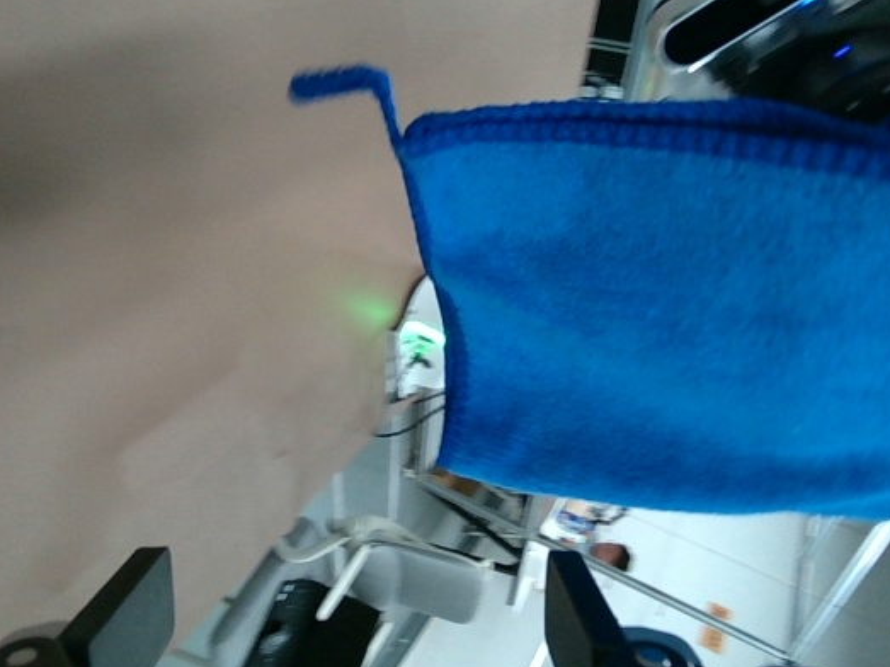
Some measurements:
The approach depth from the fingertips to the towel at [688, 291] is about 1.0 cm.
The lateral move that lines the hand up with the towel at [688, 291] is 8.4 cm to the right.
